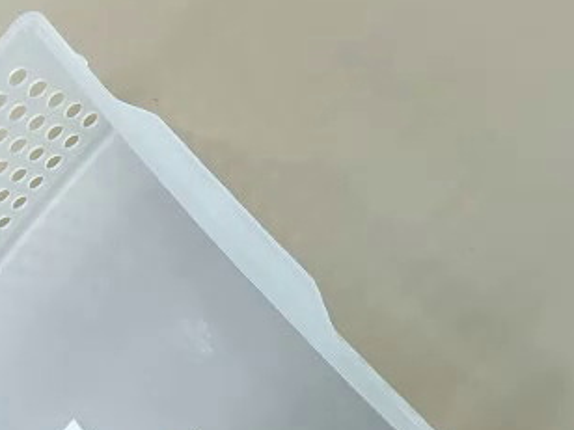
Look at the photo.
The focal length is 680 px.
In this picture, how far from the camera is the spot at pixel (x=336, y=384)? 242 millimeters
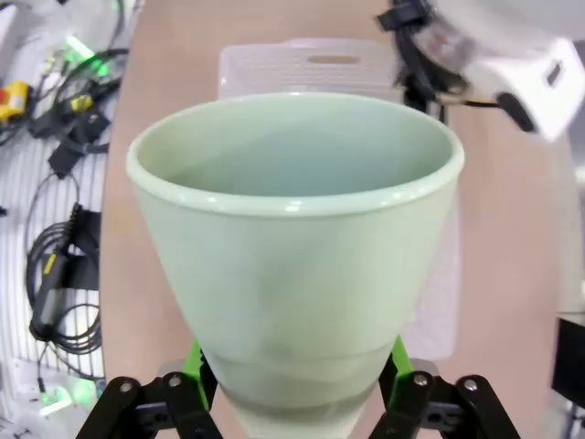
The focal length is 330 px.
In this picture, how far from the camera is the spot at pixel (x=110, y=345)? 344 millimeters
